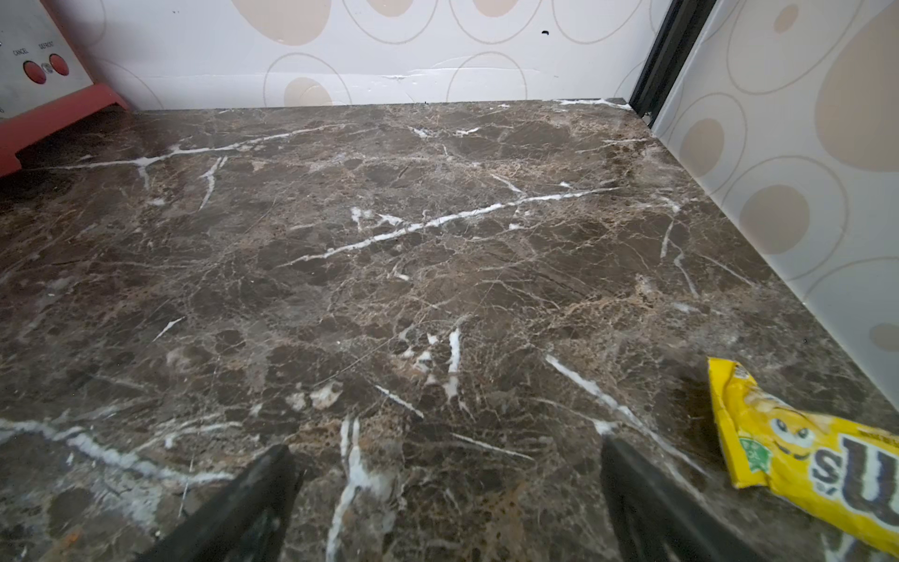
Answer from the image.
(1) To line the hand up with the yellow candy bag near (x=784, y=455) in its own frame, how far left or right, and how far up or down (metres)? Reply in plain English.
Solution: To line the gripper up with the yellow candy bag near (x=784, y=455) in its own frame, it should move 0.142 metres right and 0.034 metres down.
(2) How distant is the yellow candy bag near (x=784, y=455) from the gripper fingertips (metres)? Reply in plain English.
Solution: The Euclidean distance from the gripper fingertips to the yellow candy bag near (x=784, y=455) is 0.149 metres.
